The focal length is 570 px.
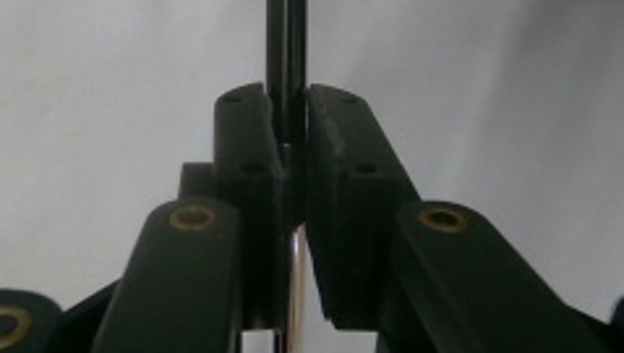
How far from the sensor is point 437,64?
0.626ft

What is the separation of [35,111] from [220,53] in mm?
59

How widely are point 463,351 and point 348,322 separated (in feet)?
0.10

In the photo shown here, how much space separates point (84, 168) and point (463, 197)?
0.385ft

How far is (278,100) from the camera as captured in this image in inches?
4.06

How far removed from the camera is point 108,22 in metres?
0.17

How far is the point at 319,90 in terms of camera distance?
0.11 m

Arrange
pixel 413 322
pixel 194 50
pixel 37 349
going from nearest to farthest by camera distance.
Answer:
pixel 37 349, pixel 413 322, pixel 194 50

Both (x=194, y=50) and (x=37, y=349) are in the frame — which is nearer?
(x=37, y=349)

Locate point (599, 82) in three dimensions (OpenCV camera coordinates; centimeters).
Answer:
(9.6, -3.1, 20.1)

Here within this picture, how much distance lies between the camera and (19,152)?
161 mm

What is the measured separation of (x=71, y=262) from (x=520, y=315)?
133mm

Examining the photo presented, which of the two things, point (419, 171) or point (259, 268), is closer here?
point (259, 268)

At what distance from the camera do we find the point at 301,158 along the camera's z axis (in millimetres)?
106

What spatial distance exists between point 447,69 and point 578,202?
60 mm

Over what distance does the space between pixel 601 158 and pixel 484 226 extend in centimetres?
13.7

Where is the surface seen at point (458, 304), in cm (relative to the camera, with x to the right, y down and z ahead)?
(1.6, 1.4, 6.5)

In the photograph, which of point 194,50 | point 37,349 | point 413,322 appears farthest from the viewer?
point 194,50

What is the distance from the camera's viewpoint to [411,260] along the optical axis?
0.08 meters

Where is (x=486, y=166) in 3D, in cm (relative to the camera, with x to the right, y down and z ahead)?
(5.5, -0.3, 18.8)

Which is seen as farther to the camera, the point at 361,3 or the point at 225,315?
the point at 361,3

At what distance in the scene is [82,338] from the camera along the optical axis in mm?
68

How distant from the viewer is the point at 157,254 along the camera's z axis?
0.229 ft
